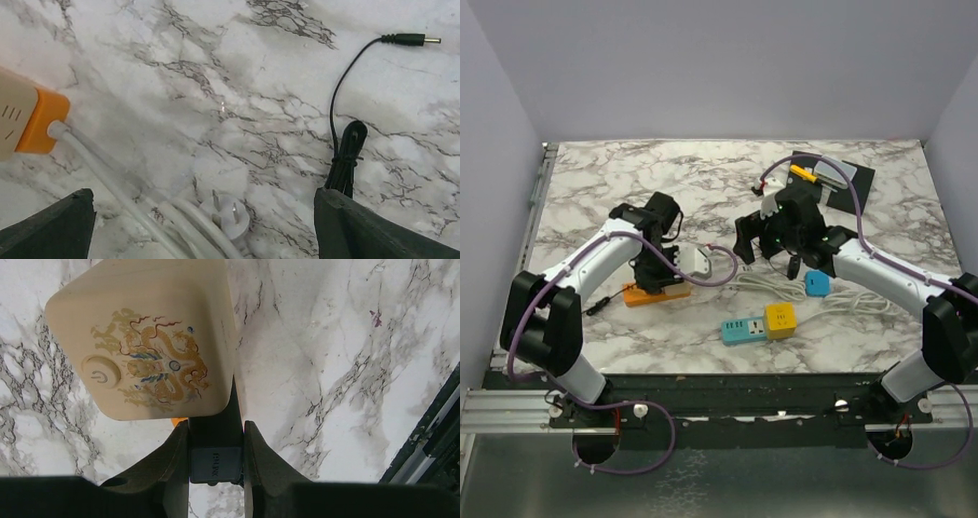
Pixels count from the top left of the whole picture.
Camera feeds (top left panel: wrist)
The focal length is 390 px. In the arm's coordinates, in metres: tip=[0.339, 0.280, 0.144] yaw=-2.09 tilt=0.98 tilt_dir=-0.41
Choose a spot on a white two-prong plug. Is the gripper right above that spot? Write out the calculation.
White two-prong plug: at (231, 213)
Spot straight below the gripper: (246, 194)
Gap right in the image ~ -0.006 m
Gap up in the image ~ -0.012 m
Image right, in the arm's axes = (cos(yaw), sin(yaw)) = (cos(-2.09), sin(-2.09)) = (-0.496, -0.868)
Image up, in the arm's axes = (-sin(yaw), cos(yaw)) = (0.868, -0.496)
Move = gap right * image right + gap up * image up = -0.006 * (-0.496, -0.868) + (-0.012) * (0.868, -0.496) = (-0.007, 0.011) m
New position = tip + move = (0.339, 0.280) + (-0.007, 0.011) = (0.332, 0.291) m
Distance to move = sqrt((-0.007)**2 + 0.011**2) = 0.013 m
Lined up (within 0.02 m)? 0.013 < 0.02, so yes
